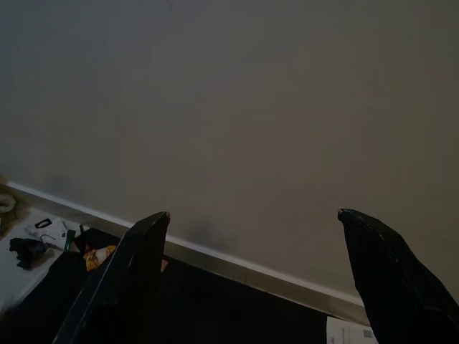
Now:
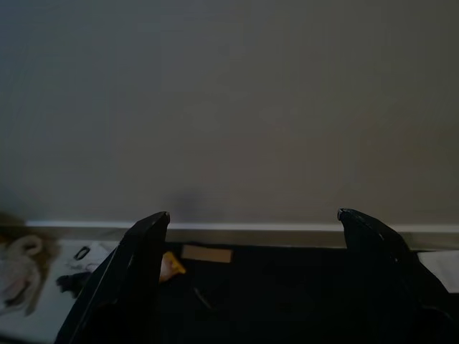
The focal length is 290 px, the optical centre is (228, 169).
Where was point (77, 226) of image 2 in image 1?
[48, 199]
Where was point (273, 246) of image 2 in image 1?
[207, 270]
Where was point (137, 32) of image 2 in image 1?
[126, 57]
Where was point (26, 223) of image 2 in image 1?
[9, 184]
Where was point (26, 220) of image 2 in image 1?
[10, 181]
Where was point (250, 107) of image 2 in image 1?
[198, 137]
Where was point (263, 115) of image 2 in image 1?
[208, 146]
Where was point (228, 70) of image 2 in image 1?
[185, 103]
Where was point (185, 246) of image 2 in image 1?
hidden
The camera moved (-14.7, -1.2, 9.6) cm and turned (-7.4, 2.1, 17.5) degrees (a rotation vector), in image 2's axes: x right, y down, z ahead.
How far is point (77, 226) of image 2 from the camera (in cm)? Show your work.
Same point in image 1: (48, 199)
Lens distortion: small
With the camera's turn undone = (48, 199) rotated by (7.4, -2.1, -17.5) degrees = (48, 217)
Shift in x = 48 - 77 = -29 px
Pixels from centre = 48 - 228 = -180 px
Depth = (focal length × move right - pixels from centre × move ahead) / shift = (290 × (-14.7) - (-180) × 9.6) / (-29) = (-4263 - (-1728)) / (-29) = -2535 / (-29) = 87.4 cm
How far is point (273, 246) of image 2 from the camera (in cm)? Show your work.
Same point in image 1: (207, 270)
Lens distortion: small
With the camera's turn undone = (207, 270) rotated by (7.4, -2.1, -17.5) degrees = (222, 233)
Shift in x = 222 - 273 = -51 px
Pixels from centre = 222 - 228 = -6 px
Depth = (focal length × move right - pixels from centre × move ahead) / shift = (290 × (-14.7) - (-6) × 9.6) / (-51) = (-4263 - (-57.6)) / (-51) = -4205.4 / (-51) = 82.5 cm
